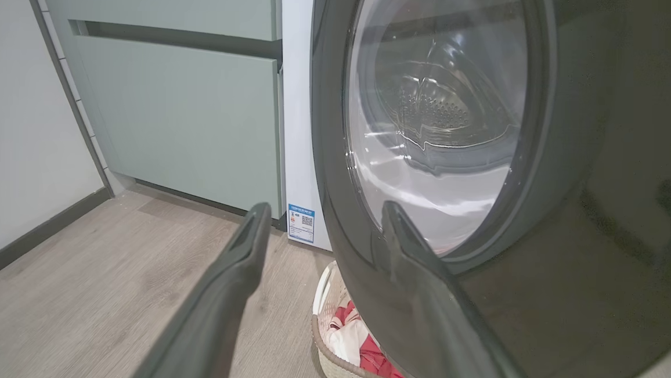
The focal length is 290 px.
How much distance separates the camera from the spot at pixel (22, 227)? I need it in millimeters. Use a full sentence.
Looking through the camera, the spot at pixel (22, 227) is about 694 millimeters away.

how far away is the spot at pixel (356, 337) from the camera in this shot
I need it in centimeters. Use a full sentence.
Along the camera's viewing axis, the spot at pixel (356, 337) is 50.3 centimeters out.

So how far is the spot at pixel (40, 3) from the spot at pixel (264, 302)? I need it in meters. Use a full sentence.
The distance separating the spot at pixel (40, 3) and the spot at pixel (264, 302) is roughly 0.845 meters.

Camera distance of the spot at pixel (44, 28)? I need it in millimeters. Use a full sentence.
In this image, the depth of the spot at pixel (44, 28) is roughly 611 millimeters.

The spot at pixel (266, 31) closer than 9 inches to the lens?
no

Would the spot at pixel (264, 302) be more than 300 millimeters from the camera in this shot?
yes

